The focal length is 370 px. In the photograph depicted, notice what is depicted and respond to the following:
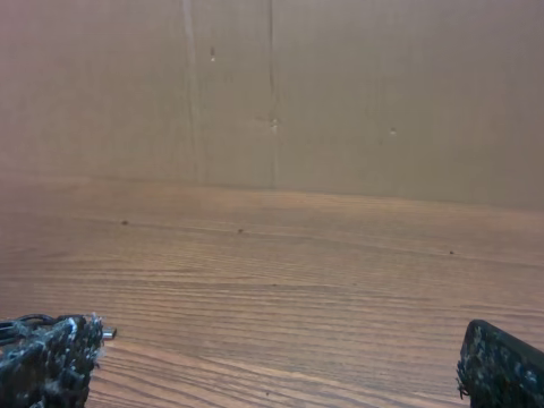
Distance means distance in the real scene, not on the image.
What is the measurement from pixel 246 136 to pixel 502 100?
39.7 centimetres

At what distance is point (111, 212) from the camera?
601mm

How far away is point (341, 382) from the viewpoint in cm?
29.6

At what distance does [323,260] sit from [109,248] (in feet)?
0.93

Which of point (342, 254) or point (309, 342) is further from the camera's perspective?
point (342, 254)

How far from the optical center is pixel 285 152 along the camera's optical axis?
630mm

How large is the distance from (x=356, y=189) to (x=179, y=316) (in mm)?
370

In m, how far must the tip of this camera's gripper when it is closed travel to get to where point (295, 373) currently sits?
0.24

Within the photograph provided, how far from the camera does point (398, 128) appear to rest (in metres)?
0.57

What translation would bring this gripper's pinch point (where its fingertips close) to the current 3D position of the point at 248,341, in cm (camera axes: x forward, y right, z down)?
(24.5, -2.4, 9.2)

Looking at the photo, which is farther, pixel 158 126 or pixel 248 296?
pixel 158 126

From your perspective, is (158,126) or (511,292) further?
(158,126)

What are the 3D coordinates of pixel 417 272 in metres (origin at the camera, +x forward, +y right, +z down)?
(0.423, 0.170, 0.080)

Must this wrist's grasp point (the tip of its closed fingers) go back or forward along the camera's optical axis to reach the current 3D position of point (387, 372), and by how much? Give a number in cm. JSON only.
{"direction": "forward", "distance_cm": 20.8}

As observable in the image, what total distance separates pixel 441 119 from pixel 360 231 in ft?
0.71

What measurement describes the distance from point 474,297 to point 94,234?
0.50 metres

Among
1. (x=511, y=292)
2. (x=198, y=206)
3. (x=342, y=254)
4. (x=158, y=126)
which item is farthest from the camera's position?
(x=158, y=126)

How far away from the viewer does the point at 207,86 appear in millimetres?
622

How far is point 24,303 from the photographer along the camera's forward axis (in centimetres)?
40.3

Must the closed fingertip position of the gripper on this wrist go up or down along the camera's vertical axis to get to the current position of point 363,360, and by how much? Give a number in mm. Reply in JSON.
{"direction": "down", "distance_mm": 101}

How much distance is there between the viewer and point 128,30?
2.031 feet

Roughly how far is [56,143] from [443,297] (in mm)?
744

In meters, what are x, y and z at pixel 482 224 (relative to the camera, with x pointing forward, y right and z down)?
(0.517, 0.302, 0.030)

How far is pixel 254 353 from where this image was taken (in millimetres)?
328

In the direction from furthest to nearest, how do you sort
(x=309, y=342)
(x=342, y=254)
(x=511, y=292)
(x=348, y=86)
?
1. (x=348, y=86)
2. (x=342, y=254)
3. (x=511, y=292)
4. (x=309, y=342)

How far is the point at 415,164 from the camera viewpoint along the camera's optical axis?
1.909 ft

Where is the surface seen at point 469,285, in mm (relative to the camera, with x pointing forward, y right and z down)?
(398, 219, 90)
